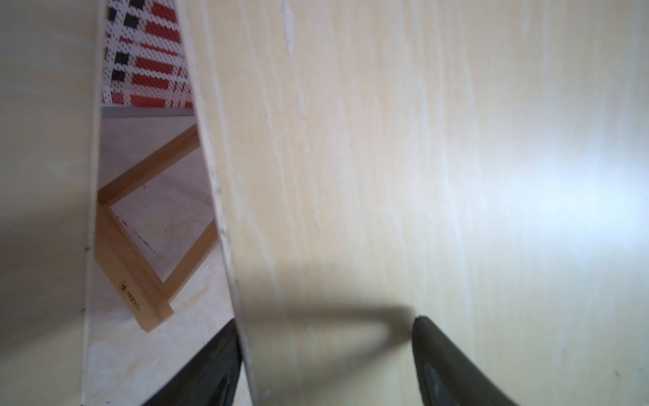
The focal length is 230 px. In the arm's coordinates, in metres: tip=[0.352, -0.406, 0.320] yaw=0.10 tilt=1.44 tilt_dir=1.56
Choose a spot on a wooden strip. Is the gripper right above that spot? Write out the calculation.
Wooden strip: at (149, 164)
Spot straight below the gripper: (328, 329)
Error right in the picture ≈ -0.145 m
Error up in the picture ≈ 0.201 m
Picture right, in the arm's axes = (cos(yaw), sin(yaw)) = (cos(0.10), sin(0.10)) = (0.995, 0.100)
Picture up, in the arm's axes = (-sin(yaw), cos(yaw)) = (-0.100, 0.995)
Move = error right * picture right + error up * picture up = -0.145 * (0.995, 0.100) + 0.201 * (-0.100, 0.995) = (-0.164, 0.185) m
New position = tip + move = (0.352, -0.406) + (-0.164, 0.185) = (0.188, -0.221) m
Distance to move = sqrt((-0.164)^2 + 0.185^2) = 0.247 m
Lined up (within 0.02 m)? 0.247 >= 0.02, so no
